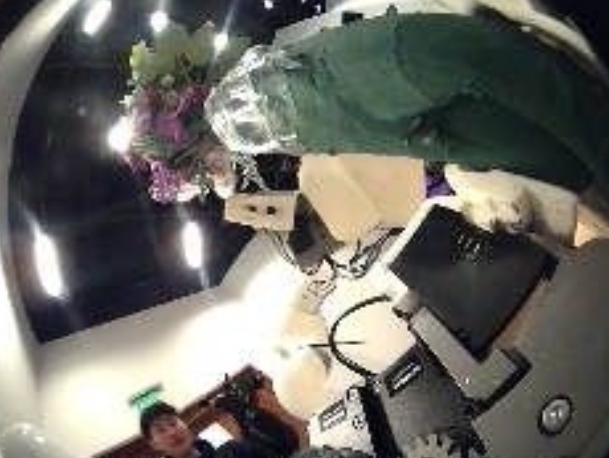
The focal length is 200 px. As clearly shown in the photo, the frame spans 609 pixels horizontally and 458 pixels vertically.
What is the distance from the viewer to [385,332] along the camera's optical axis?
1.764m

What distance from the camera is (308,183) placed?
0.480ft

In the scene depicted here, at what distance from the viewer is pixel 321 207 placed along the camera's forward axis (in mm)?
144

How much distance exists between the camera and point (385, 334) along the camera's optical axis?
1741mm

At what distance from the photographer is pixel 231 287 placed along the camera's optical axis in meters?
2.768

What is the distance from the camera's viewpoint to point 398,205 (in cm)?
13.7

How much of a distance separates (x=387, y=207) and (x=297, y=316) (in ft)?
1.061

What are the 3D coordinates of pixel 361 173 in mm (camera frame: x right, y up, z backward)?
(38, 38, -131)

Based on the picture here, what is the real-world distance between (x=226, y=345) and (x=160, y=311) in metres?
1.253

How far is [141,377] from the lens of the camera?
50.56 inches

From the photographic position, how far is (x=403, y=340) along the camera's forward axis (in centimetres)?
166.4

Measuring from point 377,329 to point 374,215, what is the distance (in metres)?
2.060

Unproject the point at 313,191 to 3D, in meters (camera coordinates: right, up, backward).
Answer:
(0.007, 0.027, -0.145)

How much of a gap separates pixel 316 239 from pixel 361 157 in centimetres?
6.5

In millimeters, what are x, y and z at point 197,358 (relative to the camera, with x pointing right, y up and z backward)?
(-1105, -1300, -1615)

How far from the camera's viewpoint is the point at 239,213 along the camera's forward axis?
0.158 metres
